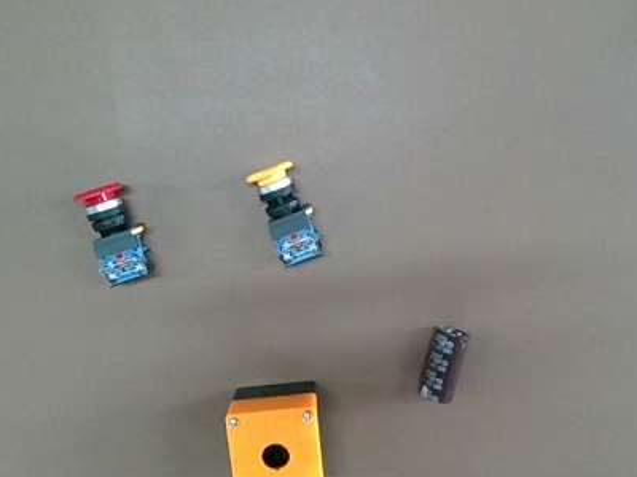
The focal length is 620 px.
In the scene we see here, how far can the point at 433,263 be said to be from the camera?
1.730 ft

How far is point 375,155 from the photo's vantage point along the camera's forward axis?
515 millimetres

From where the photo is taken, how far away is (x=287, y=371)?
0.540m

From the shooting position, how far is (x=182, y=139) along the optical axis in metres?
0.514

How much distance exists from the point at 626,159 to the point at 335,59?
0.261 meters

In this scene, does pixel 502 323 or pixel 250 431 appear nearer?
pixel 250 431

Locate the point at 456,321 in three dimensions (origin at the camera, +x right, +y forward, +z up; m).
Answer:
(0.122, 0.534, -0.074)

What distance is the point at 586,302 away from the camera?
0.532 m

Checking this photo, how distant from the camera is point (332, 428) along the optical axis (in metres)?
0.547

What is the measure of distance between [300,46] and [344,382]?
0.286 metres

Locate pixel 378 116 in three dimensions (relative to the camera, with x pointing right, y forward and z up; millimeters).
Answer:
(50, 511, 99)

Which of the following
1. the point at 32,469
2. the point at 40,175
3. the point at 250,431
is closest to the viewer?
the point at 250,431

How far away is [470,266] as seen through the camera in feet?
1.731

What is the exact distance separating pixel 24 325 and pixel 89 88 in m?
0.206

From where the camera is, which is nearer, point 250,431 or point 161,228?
point 250,431

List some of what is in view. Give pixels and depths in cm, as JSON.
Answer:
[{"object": "orange box", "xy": [276, 449], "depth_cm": 49.7}]

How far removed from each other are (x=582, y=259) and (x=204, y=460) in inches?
15.00

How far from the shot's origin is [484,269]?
20.78 inches
